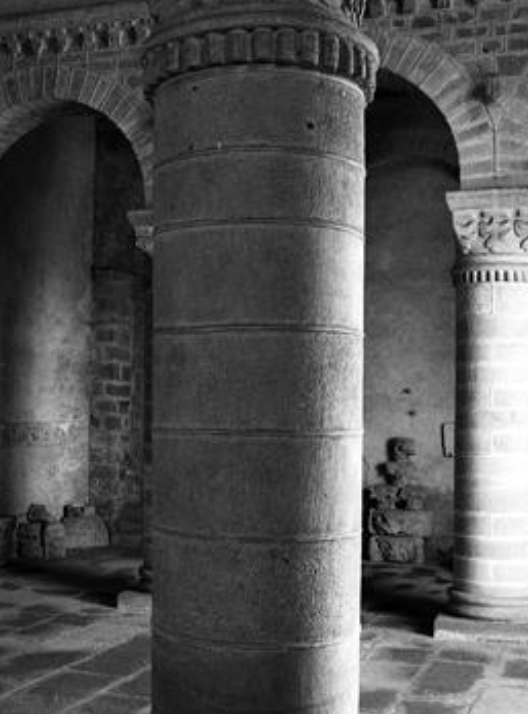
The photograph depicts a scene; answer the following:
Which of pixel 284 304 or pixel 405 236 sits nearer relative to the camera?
pixel 284 304

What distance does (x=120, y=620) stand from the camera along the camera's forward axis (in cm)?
750

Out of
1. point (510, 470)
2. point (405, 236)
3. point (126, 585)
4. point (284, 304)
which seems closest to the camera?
point (284, 304)

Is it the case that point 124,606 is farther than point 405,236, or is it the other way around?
point 405,236

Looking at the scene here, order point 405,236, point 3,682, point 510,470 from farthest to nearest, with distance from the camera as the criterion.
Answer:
point 405,236 > point 510,470 > point 3,682

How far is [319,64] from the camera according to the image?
8.78ft

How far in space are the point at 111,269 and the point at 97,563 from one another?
3673mm

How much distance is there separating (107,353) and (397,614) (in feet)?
17.5

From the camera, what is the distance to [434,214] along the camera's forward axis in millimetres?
11246

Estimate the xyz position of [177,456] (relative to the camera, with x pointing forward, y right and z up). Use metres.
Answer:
(2.64, -0.23, -0.26)

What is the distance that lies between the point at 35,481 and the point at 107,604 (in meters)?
3.08

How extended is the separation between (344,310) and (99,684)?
149 inches

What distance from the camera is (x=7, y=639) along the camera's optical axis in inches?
265

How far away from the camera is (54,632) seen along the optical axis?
6986 millimetres

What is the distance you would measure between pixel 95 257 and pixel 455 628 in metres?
6.68

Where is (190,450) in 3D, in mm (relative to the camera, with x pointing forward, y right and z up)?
(2608, -191, -241)

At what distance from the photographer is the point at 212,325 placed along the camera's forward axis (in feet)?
8.49

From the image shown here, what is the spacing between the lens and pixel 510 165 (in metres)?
7.44

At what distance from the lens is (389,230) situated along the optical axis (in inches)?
448

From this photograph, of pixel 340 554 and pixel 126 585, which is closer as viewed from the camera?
pixel 340 554

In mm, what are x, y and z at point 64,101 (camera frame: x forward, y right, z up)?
(8520, -1667, 2134)

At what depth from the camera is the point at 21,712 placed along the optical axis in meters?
5.08

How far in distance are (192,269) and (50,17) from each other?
6.57 meters
